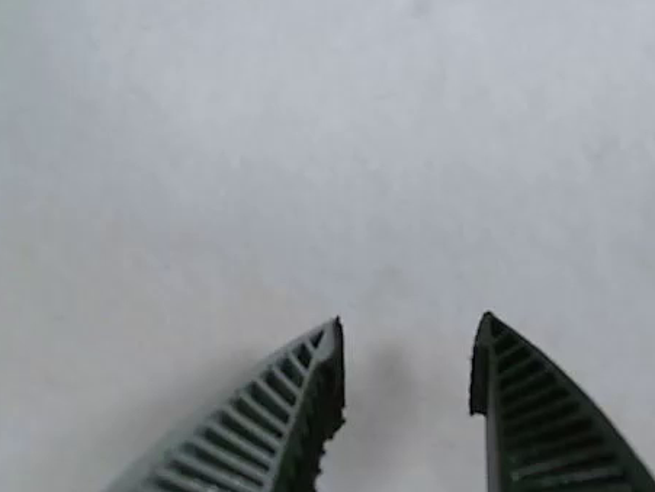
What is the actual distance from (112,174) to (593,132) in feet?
0.352

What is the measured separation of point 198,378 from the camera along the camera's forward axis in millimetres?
144

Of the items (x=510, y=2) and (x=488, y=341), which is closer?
(x=488, y=341)

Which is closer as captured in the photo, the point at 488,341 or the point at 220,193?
the point at 488,341

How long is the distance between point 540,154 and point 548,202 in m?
0.011

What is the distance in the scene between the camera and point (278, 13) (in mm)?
149

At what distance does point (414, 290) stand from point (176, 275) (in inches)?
2.04

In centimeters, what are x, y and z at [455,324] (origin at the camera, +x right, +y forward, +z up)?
(2.8, 14.2, -1.7)

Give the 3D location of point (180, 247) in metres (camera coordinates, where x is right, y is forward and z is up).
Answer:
(-0.032, 0.146, 0.000)

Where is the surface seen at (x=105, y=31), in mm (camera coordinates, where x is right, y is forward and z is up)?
(-50, 150, 48)

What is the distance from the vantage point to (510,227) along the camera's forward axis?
14.2 cm

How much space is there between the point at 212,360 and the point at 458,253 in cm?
5.8

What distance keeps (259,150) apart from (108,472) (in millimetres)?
75

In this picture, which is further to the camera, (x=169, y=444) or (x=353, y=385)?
(x=353, y=385)

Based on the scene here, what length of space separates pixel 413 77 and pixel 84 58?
7.3cm

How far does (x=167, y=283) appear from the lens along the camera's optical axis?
5.73 inches

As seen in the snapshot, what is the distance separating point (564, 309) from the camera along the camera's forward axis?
0.461ft

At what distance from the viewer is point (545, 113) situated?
5.66 inches

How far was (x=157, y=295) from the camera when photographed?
0.477 ft

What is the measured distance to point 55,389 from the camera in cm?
14.5

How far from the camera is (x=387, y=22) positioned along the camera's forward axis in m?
0.147
